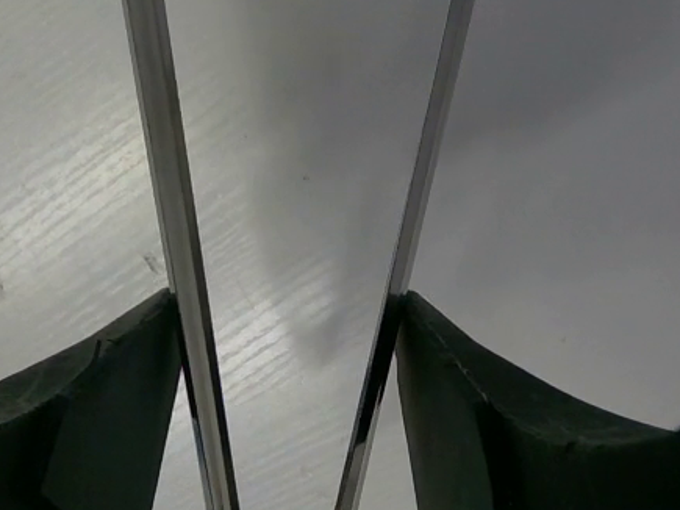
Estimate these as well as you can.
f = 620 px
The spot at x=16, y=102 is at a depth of 17.7 centimetres.
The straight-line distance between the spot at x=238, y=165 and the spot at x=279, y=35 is 4.0 centimetres.
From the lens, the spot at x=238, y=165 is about 18.6 centimetres away.
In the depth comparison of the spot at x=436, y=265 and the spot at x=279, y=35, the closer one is the spot at x=279, y=35.
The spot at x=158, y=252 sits 19.7 centimetres from the camera.
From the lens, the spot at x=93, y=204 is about 19.0 centimetres away.
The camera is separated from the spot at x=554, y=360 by 21.4 centimetres.
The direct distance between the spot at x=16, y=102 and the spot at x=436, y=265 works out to 13.9 centimetres.
